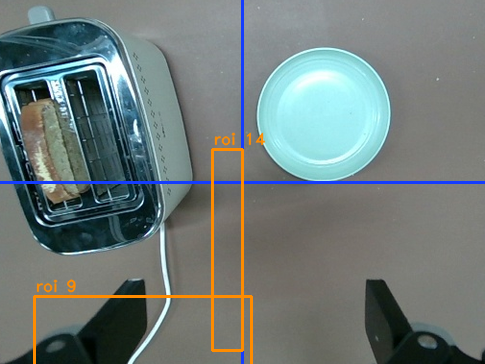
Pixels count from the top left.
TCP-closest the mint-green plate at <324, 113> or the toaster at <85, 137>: The toaster.
